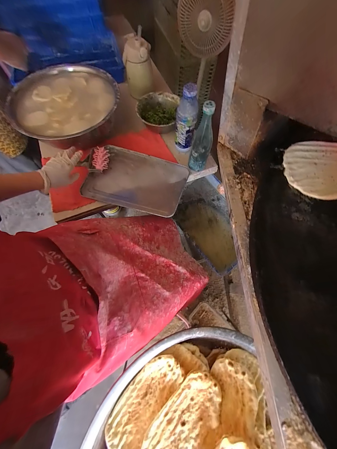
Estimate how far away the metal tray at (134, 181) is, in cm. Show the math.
Endpoints: (87, 163), (184, 188)
Physical size ≈ 35.6 cm
Size in the image = √((184 - 87)² + (188 - 163)²) = 100 px
Focal length ≈ 170 px
Depth = focal length · physical size / size in the image = 170 · 35.6 / 100 = 60.5 cm
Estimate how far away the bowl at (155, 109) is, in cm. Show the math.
Endpoints: (136, 104), (179, 103)
Physical size ≈ 17.1 cm
Size in the image = √((179 - 136)² + (104 - 103)²) = 43 px
Depth = focal length · physical size / size in the image = 170 · 17.1 / 43 = 67.6 cm
